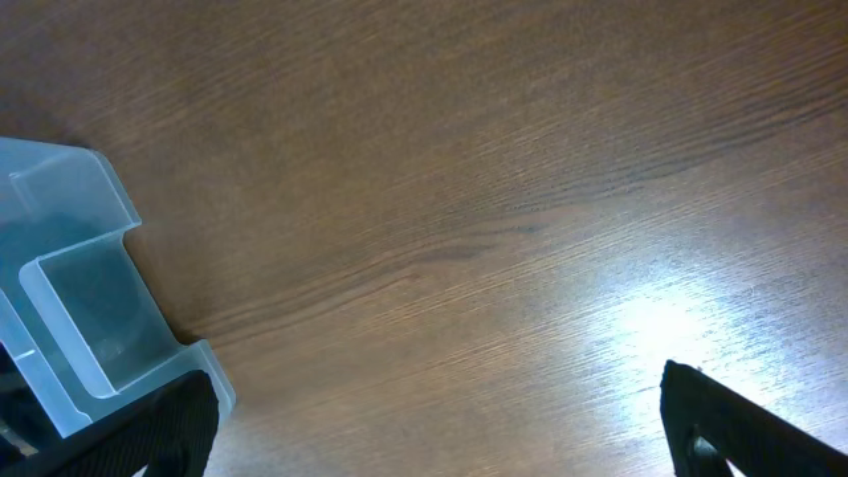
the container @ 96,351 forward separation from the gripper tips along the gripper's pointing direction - 13.5 cm
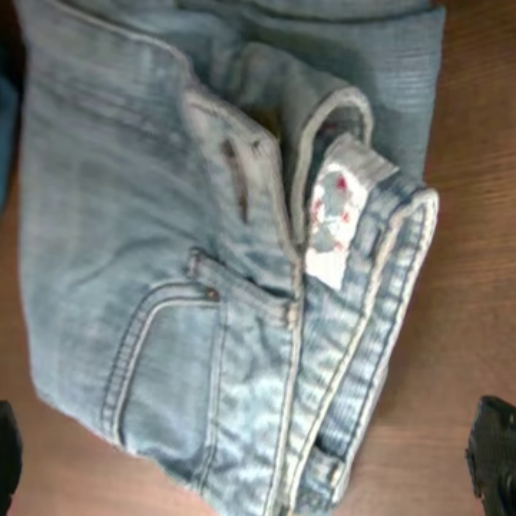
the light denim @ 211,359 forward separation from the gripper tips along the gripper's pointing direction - 9.4 cm
